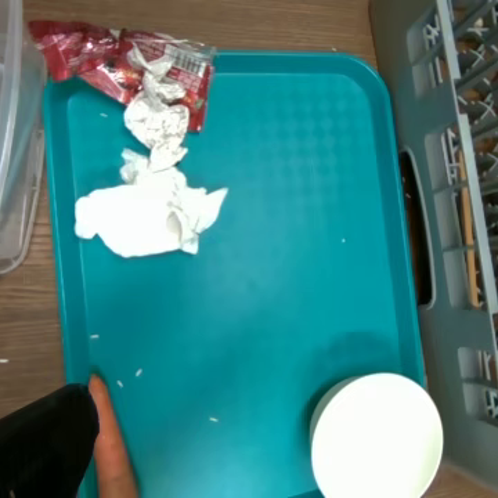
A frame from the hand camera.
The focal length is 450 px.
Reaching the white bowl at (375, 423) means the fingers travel 5.3 cm to the right, 22.2 cm down and 20.1 cm forward.
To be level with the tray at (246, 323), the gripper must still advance 25.5 cm.
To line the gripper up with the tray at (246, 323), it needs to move 5.7 cm to the left.
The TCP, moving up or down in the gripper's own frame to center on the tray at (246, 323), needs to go 15.9 cm down.
